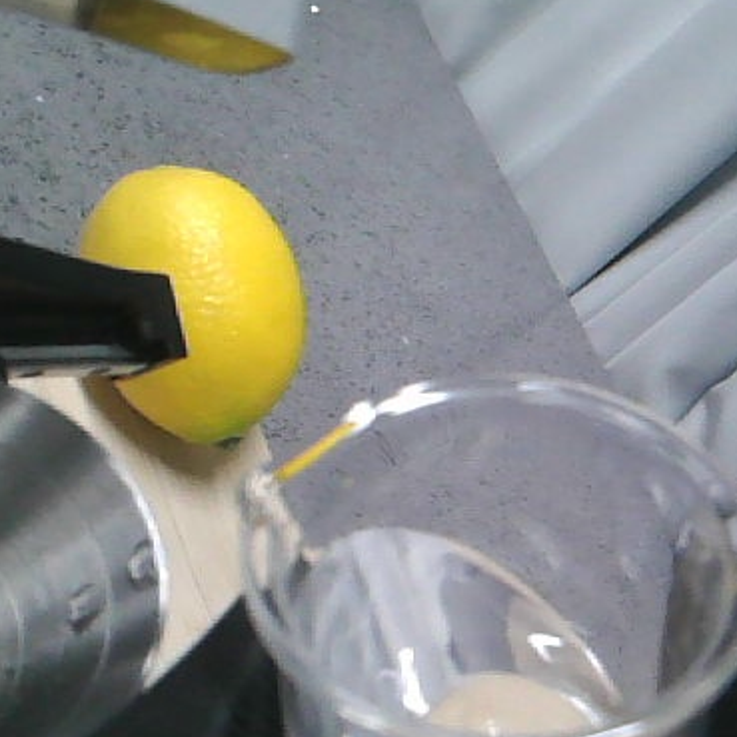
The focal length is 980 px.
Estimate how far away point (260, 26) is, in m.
0.122
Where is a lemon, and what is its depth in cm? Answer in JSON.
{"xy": [190, 226], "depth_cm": 27.8}
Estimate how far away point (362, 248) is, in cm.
49.6
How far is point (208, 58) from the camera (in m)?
0.130
